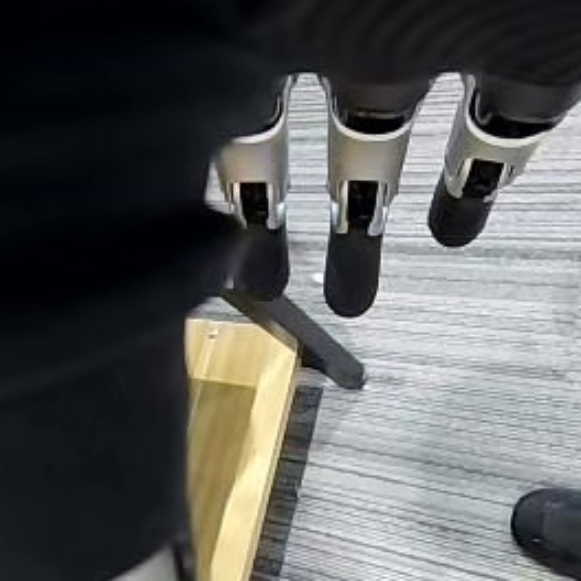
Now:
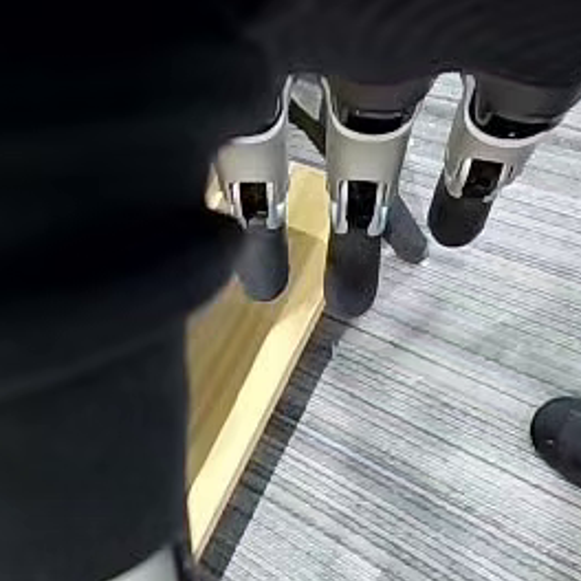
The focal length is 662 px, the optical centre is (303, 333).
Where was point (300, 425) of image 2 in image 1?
[282, 580]
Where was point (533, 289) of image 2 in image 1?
[474, 390]
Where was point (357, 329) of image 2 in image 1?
[317, 465]
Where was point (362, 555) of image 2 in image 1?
out of view
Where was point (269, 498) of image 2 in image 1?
out of view
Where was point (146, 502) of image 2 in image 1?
on the gripper
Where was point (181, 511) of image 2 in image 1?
on the gripper
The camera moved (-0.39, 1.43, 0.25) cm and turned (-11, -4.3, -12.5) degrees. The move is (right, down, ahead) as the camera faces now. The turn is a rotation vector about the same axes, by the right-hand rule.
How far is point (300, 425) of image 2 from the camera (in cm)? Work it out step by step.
Match in image 1: (282, 580)
Lens distortion: small
With the camera's turn undone = (282, 580) rotated by (11, 4.3, 12.5) degrees = (294, 439)
Parallax in y = 439 - 425 = 14 px
Pixels from centre = 439 - 333 = 106 px
Depth = (focal length · move down - pixels from centre · move ahead) / parallax = (662 · 1.43 - 106 · 0.25) / 14 = (946.66 - 26.5) / 14 = 920.16 / 14 = 65.7 cm
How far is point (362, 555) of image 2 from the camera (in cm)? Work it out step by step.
Match in image 1: out of view, so can't triangulate
Estimated depth ≈ 58.7 cm
